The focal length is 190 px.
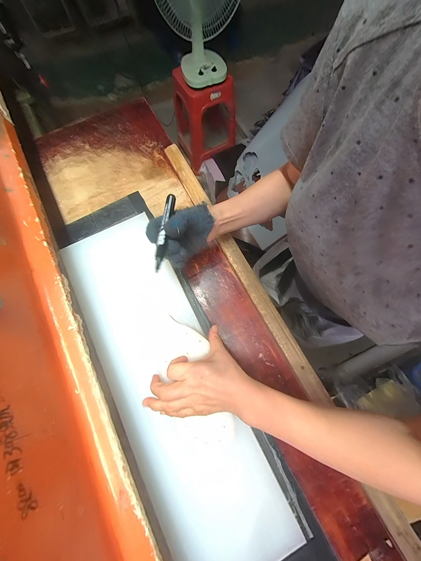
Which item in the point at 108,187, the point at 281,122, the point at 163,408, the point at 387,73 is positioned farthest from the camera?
the point at 281,122

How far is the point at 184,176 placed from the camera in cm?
45.7

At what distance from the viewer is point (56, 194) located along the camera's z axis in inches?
18.74

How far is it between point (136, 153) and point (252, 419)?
625mm

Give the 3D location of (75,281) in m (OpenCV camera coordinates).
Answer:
(-0.294, 0.003, 0.416)

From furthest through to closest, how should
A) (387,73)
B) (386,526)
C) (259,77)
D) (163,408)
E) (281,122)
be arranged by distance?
(259,77), (281,122), (386,526), (163,408), (387,73)

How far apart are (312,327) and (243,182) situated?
94.9 cm

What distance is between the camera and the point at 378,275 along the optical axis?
0.197 meters

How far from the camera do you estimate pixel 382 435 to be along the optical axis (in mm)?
196

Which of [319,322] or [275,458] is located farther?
[319,322]

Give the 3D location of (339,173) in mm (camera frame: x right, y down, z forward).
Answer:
(130, -109, 193)

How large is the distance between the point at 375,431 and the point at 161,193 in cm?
54.5

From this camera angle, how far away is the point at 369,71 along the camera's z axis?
0.515 feet

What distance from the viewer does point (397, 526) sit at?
0.298 m

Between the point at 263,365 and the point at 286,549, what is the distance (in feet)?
0.770

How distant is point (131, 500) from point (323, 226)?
0.395 meters

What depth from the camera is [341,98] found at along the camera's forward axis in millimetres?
178

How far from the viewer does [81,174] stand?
49.0cm

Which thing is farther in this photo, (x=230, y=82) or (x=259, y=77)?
(x=259, y=77)

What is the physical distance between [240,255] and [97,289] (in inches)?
13.09

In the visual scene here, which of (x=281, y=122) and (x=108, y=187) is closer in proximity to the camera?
(x=108, y=187)

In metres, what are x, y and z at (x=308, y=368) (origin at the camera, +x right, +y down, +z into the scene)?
(0.180, 0.162, 0.349)

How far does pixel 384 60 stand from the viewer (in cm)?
14.8
